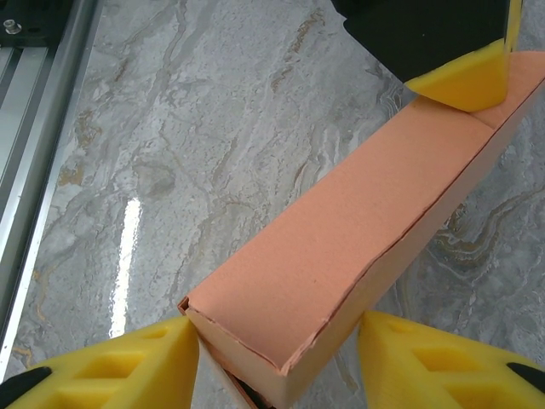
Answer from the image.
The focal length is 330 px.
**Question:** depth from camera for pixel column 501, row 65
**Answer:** 11.4 cm

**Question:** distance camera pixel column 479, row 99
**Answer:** 12.6 cm

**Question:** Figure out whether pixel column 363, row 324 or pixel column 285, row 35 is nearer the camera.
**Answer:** pixel column 363, row 324

